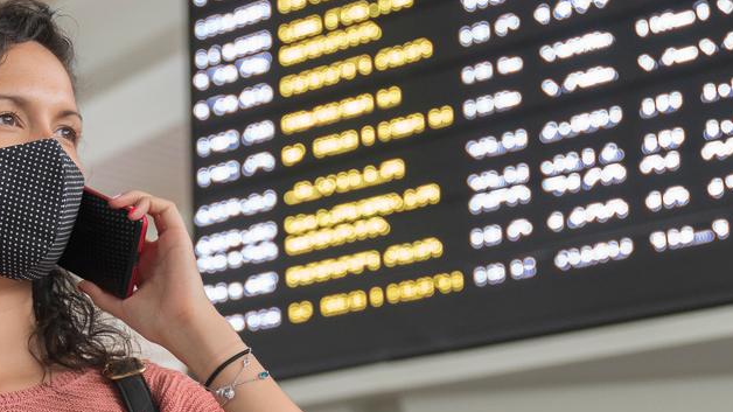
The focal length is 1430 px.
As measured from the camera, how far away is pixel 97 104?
7.19 m

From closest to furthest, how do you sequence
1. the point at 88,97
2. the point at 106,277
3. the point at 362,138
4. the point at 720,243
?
the point at 106,277 < the point at 720,243 < the point at 362,138 < the point at 88,97

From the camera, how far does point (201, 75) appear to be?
15.0ft

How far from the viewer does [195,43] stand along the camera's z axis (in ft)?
15.2

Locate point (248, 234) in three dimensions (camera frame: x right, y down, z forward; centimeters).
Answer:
(-35, 8, 426)

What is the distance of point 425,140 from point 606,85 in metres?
0.55

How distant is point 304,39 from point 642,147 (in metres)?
1.21

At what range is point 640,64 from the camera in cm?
371

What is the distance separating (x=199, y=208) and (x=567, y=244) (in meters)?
1.26

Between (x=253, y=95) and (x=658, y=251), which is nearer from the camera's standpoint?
(x=658, y=251)

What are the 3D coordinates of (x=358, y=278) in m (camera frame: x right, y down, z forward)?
(-0.02, 0.20, 3.99)

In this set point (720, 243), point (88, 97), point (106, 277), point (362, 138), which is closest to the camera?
point (106, 277)

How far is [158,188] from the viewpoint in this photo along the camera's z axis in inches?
320

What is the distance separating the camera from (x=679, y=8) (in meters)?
3.70

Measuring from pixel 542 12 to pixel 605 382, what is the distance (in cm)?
105

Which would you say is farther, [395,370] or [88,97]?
[88,97]

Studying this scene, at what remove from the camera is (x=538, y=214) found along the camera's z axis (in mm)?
3734

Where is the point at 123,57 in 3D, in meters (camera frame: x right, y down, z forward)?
(-1.15, -0.70, 6.71)

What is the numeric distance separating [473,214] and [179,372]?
6.73 ft

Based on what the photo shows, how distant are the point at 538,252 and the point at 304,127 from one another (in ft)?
3.00

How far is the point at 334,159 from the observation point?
4.16 meters

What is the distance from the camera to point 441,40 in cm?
408

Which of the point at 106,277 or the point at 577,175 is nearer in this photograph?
the point at 106,277
